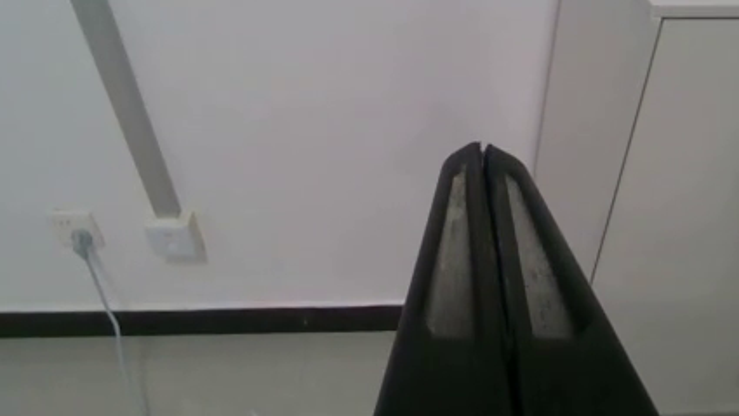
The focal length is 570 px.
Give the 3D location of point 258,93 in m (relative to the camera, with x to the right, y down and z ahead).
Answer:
(-0.148, -0.156, 0.791)

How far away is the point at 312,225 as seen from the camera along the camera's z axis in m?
0.959

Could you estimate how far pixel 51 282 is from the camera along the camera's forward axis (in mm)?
1079

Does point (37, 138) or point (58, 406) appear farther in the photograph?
point (58, 406)

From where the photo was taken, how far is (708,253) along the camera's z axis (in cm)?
57.2

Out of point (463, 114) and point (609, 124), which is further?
point (463, 114)

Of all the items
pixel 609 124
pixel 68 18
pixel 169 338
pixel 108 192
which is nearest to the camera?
pixel 609 124

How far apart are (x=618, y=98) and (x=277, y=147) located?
1.664ft

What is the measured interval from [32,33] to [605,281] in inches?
29.57

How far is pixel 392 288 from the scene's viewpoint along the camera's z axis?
41.74 inches

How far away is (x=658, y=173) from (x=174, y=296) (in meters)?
0.878

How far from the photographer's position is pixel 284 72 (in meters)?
0.768

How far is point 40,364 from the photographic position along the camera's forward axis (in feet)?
3.754

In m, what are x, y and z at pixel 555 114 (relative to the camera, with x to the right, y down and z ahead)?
(0.239, -0.121, 0.708)

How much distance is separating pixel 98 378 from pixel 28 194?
379 mm

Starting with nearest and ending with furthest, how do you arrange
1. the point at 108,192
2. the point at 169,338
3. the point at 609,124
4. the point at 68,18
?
the point at 609,124 < the point at 68,18 < the point at 108,192 < the point at 169,338

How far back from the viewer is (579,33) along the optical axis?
23.42 inches

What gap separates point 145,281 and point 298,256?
11.10 inches

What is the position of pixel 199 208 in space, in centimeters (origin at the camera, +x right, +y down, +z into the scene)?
(-26.6, -0.1, 94.0)

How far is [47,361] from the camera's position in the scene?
3.767 feet

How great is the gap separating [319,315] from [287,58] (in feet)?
1.738

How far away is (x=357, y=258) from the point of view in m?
1.010

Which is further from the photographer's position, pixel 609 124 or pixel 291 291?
pixel 291 291
